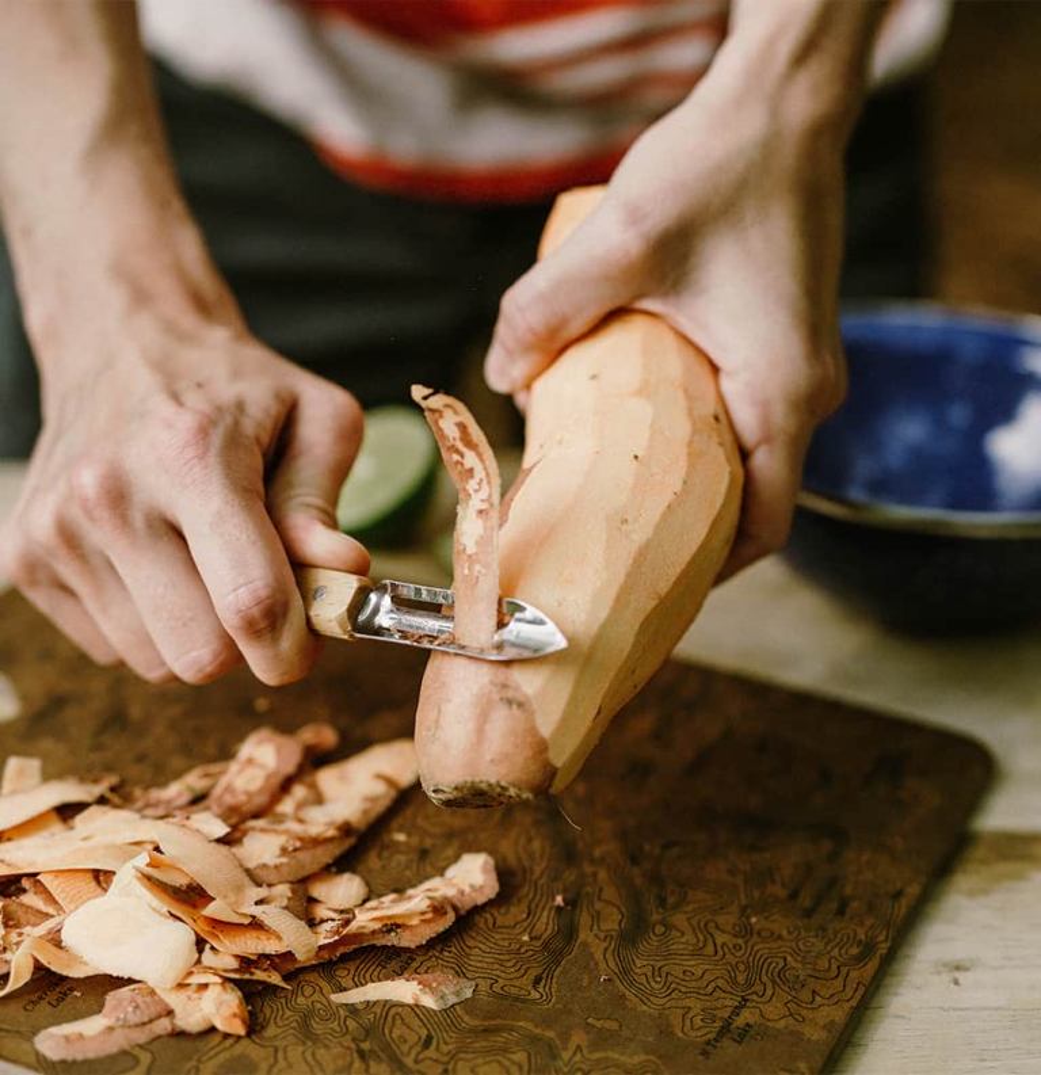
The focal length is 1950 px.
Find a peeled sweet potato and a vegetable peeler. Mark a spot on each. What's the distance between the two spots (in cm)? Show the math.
Peeled sweet potato: pixel (590, 553), depth ~ 55.4 cm
Vegetable peeler: pixel (415, 616), depth ~ 54.9 cm
Gap across the image ~ 5.3 cm
Depth gap = 55.4 - 54.9 = 0.5 cm
Distance = sqrt(gap across the image**2 + depth gap**2) = sqrt(5.3**2 + 0.5**2) = 5.3 cm
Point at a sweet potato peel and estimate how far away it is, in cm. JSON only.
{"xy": [469, 515], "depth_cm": 53.8}
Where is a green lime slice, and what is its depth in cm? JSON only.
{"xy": [389, 479], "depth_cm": 82.2}
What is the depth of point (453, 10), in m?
0.825
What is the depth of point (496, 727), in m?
0.532
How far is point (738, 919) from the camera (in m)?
0.603
